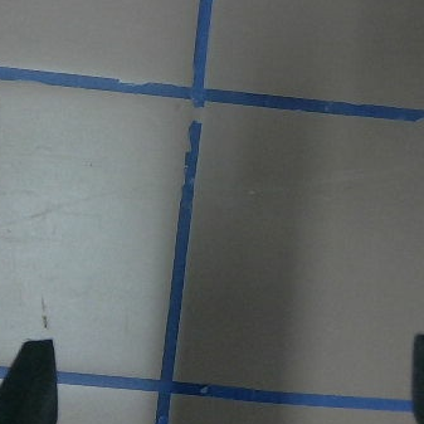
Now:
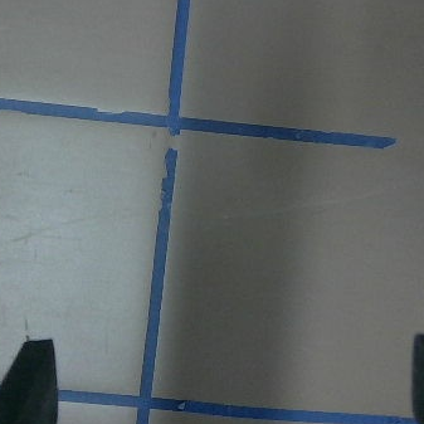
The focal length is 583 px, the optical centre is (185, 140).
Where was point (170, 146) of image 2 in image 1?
[194, 119]
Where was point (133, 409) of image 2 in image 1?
[154, 394]
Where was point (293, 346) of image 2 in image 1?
[322, 328]
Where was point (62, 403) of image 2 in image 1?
[80, 387]
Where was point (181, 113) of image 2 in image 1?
[206, 84]
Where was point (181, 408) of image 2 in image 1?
[204, 392]
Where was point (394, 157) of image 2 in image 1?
out of view
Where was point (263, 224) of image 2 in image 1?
[290, 200]
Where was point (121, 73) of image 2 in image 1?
[143, 43]
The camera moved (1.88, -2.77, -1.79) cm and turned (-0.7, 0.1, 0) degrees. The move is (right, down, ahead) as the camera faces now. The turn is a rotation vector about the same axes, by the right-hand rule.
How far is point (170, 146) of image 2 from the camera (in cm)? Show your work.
Match in image 1: (194, 119)
Lens distortion: small
Corrected for the turn = (194, 119) rotated by (0.7, -0.1, 0) degrees = (193, 112)
Disparity in y = 112 − 146 = -34 px
Pixels from centre = 112 − 140 = -28 px
Depth = (focal length × move down − pixels from centre × move ahead) / disparity = (583 × (-2.77) − (-28) × (-1.79)) / (-34) = (-1614.91 − 50.12) / (-34) = -1665.03 / (-34) = 49.0 cm
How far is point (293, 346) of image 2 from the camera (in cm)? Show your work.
Match in image 1: (322, 328)
Lens distortion: small
Corrected for the turn = (322, 328) rotated by (0.7, -0.1, 0) degrees = (320, 320)
Disparity in x = 320 − 293 = 27 px
Pixels from centre = 320 − 185 = 135 px
Depth = (focal length × move right − pixels from centre × move ahead) / disparity = (583 × 1.88 − 135 × (-1.79)) / 27 = (1096.04 − (-241.65)) / 27 = 1337.69 / 27 = 49.5 cm
